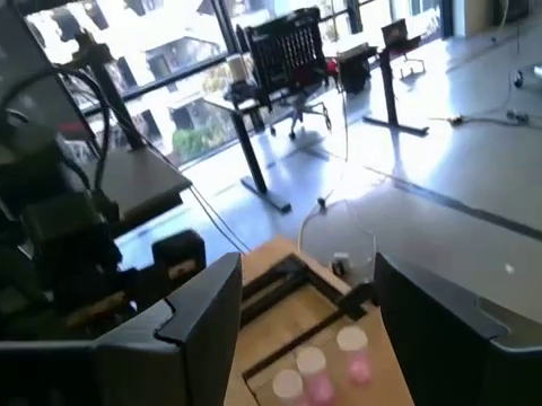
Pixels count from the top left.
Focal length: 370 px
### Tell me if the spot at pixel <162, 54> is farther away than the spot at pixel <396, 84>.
Nope.

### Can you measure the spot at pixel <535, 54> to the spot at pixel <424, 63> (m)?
1.04 m.

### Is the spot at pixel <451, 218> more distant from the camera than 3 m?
Nope.

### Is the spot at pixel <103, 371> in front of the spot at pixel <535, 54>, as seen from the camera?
Yep.

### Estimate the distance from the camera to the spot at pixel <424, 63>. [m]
4.00 m.

